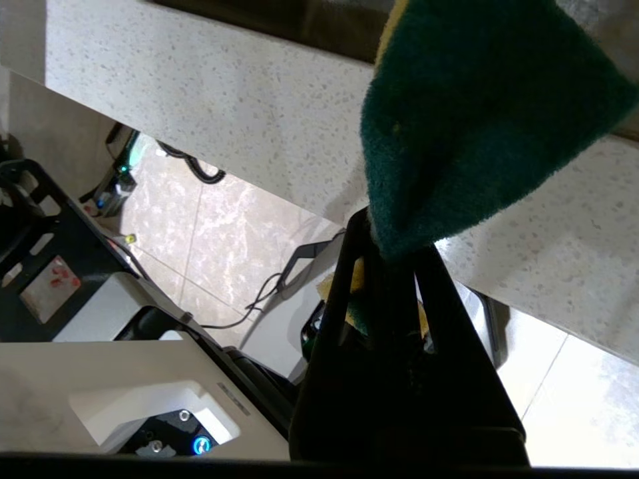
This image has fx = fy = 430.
**Question:** In terms of depth, which comes first from the camera: pixel (92, 48) or pixel (78, 312)? Reply in plain English.
**Answer:** In the comparison between pixel (92, 48) and pixel (78, 312), the closer to the camera is pixel (92, 48).

**Question:** In terms of depth, which comes first from the camera: pixel (530, 413) or pixel (392, 167)? Reply in plain English.
**Answer:** In the comparison between pixel (530, 413) and pixel (392, 167), the closer to the camera is pixel (392, 167).

**Question:** In terms of depth, which comes first from the camera: pixel (234, 424) or pixel (55, 413)? Reply in plain English.
**Answer:** In the comparison between pixel (234, 424) and pixel (55, 413), the closer to the camera is pixel (55, 413).

**Question:** Tell me how far into the scene pixel (60, 269) sits, measured from the camera. Give it in m. Reply in plain English.
**Answer:** Measured from the camera, pixel (60, 269) is 0.466 m away.

**Question:** How far are pixel (60, 269) and pixel (234, 424) from each other? Give it in m. Reply in plain English.
**Answer:** The straight-line distance between pixel (60, 269) and pixel (234, 424) is 0.261 m.

